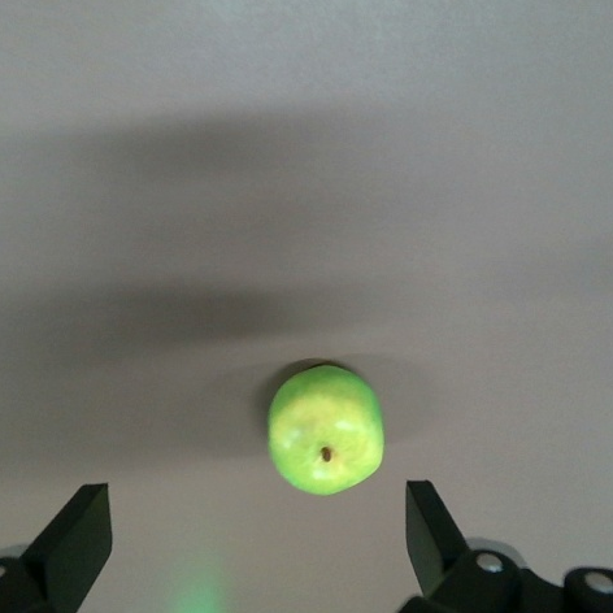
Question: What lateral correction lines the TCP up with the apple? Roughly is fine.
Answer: right by 33mm

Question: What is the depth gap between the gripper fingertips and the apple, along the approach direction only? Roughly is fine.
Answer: around 153mm

